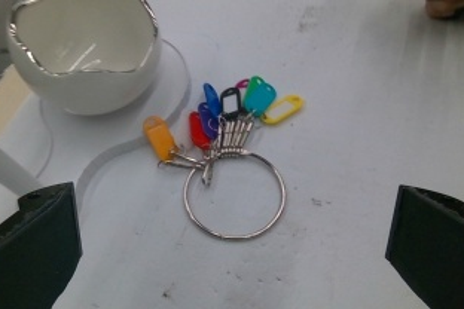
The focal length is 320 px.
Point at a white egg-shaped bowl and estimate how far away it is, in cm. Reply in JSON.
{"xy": [85, 42], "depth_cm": 32.4}
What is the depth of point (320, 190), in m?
0.276
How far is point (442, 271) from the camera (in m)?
0.074
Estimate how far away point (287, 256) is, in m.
0.252
